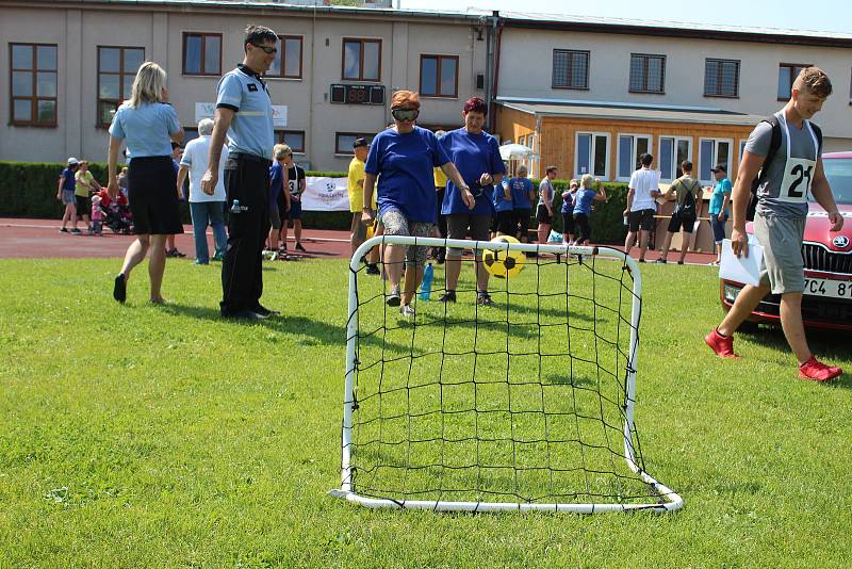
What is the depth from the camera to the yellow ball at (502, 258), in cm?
552.7
